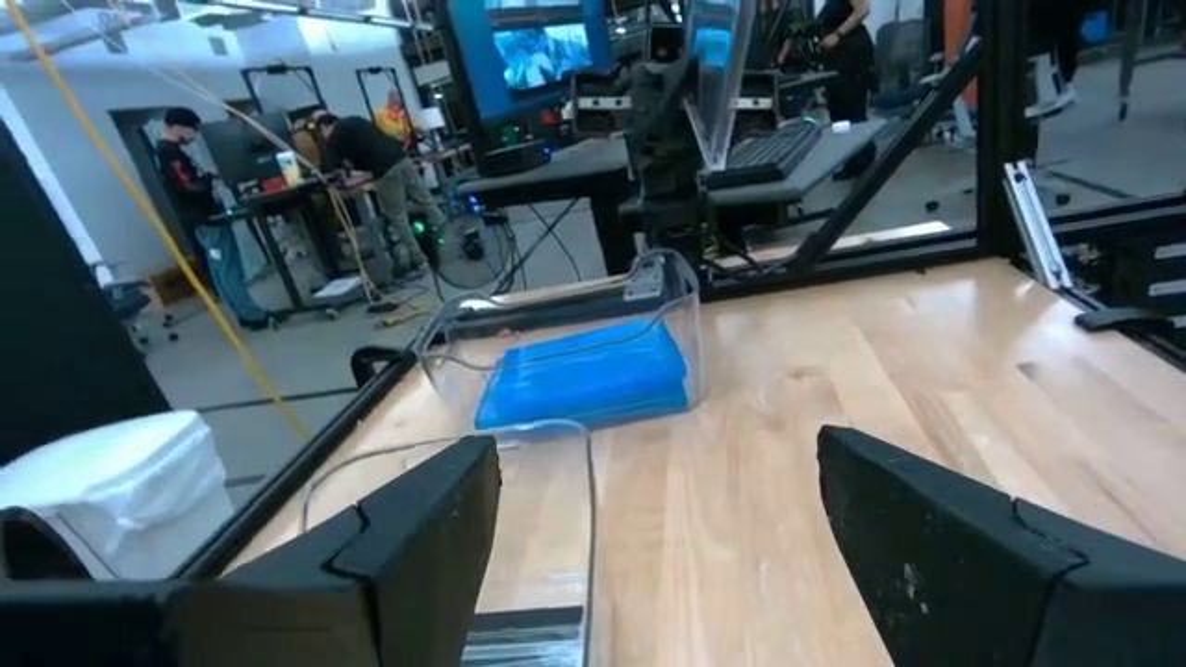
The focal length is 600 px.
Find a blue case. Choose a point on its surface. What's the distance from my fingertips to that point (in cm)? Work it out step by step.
Where the fingertips would meet: pixel (653, 444), depth ≈ 11.0 cm
Blue case: pixel (599, 378), depth ≈ 58.9 cm
Forward = object depth - fingertip depth = 58.9 - 11.0 = 47.9 cm
Right of the fingertips ≈ -0.9 cm
Down from the fingertips ≈ 2.0 cm
Distance = √(forward² + right² + down²) = √(47.9² + (-0.9)² + 2.0²) = 48.0 cm
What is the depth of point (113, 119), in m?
4.461
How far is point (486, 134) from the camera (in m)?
1.318
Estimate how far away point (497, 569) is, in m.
0.424
